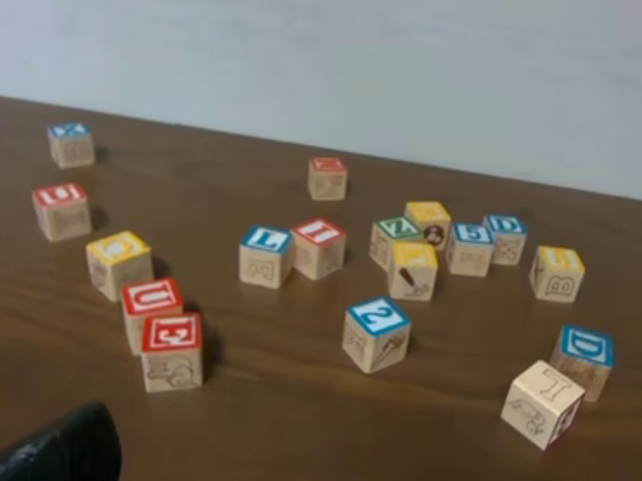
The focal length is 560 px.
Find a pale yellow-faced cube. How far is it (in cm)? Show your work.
Pixel: (121, 267)
Edge pixels: (90, 275), (151, 256)
Span in the image = √((151 − 90)² + (275 − 256)²) = 64 px
Physical span ≈ 4.2 cm
Depth = focal length × physical span ÷ span in the image = 560 × 4.2 ÷ 64 = 36.8 cm
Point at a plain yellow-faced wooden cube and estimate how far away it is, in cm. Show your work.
Pixel: (414, 263)
Edge pixels: (412, 243), (412, 298)
Span in the image = 298 − 243 = 55 px
Physical span ≈ 4.0 cm
Depth = focal length × physical span ÷ span in the image = 560 × 4.0 ÷ 55 = 40.7 cm
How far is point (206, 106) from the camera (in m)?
0.620
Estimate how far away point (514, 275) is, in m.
0.456
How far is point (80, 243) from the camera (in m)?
0.414
